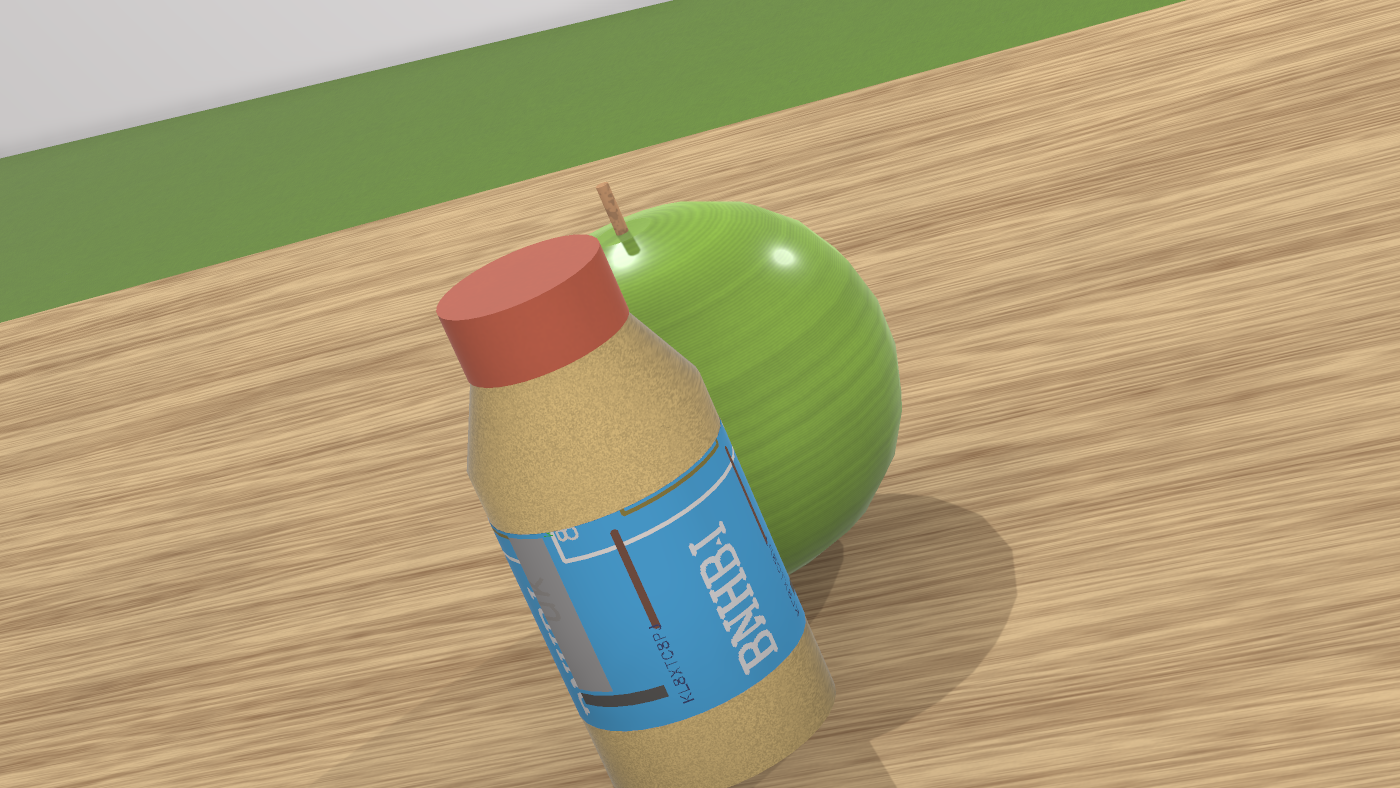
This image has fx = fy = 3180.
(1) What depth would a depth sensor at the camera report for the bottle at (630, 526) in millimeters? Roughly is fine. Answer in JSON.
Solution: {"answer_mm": 530}
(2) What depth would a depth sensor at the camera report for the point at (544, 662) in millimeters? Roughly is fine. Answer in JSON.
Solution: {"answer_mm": 625}
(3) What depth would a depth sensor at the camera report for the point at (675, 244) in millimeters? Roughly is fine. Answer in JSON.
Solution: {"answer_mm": 590}
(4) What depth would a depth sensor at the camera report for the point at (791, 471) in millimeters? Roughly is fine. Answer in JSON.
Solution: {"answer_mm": 582}
